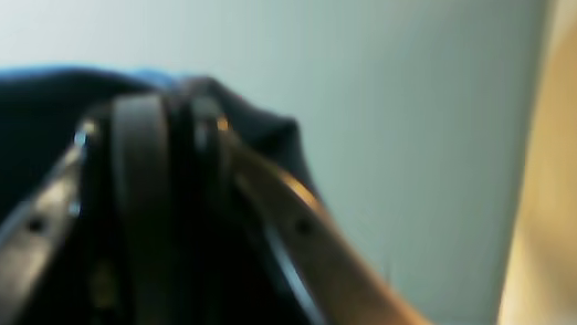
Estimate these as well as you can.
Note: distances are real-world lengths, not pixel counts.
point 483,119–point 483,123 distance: 3 mm
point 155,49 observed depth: 543 mm
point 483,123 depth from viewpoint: 585 mm
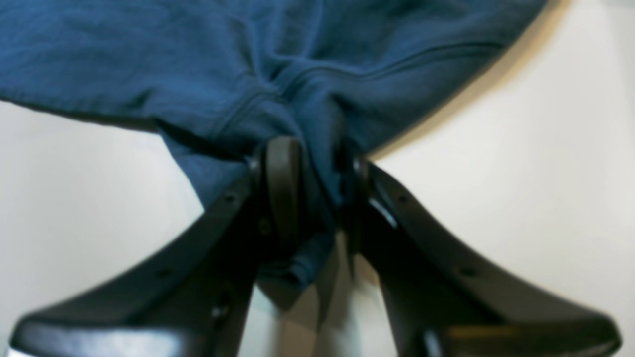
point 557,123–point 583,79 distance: 30 mm
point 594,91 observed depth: 129 mm
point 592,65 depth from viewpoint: 133 mm
